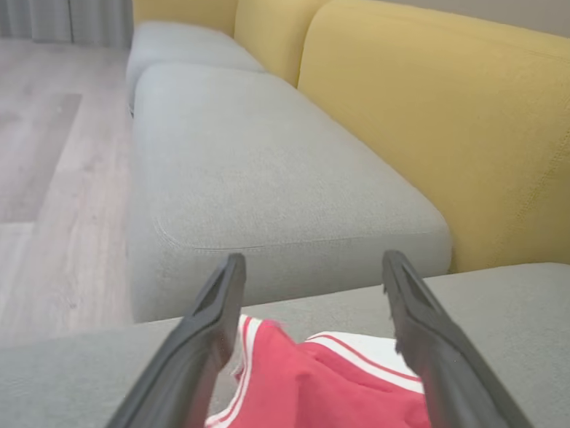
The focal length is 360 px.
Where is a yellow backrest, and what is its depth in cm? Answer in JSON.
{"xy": [510, 115], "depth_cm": 62.3}
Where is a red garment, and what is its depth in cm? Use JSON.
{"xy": [322, 418], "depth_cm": 18.5}
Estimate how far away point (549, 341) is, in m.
0.391
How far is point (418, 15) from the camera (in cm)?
91.6
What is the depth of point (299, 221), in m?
0.563
